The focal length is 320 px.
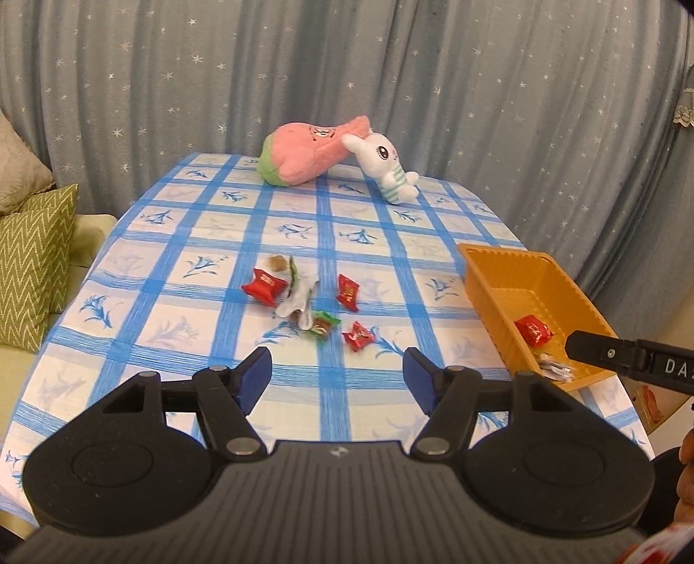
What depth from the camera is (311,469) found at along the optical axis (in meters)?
0.054

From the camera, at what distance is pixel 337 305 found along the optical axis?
0.405 metres

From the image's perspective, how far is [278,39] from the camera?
0.651 m

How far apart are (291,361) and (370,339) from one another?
93 millimetres

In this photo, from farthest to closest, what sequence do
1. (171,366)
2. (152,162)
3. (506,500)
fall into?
(152,162) > (171,366) > (506,500)

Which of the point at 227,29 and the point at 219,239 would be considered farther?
the point at 227,29

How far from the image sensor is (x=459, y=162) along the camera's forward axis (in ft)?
2.996

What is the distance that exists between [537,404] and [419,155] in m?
0.865

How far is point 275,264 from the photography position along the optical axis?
434mm

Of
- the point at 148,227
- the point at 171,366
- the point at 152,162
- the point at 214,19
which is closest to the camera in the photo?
the point at 171,366

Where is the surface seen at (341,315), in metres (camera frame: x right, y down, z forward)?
(0.003, 0.049, 0.393)

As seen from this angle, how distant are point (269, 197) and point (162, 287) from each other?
0.301m

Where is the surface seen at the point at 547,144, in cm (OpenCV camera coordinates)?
(73.0, -45.6, 89.5)

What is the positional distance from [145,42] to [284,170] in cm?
60.1

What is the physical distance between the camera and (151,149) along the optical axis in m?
0.788

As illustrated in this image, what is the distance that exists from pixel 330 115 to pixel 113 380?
0.765 meters

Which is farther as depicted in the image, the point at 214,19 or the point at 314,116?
the point at 314,116

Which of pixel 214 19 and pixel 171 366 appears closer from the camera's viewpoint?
pixel 171 366

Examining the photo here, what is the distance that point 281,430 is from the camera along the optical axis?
0.262m

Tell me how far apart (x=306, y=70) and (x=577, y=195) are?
104.7 centimetres

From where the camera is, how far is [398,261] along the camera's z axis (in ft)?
1.652

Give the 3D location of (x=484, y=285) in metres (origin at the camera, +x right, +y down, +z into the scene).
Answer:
(0.185, 0.013, 0.383)

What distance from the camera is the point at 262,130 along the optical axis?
80.4 centimetres
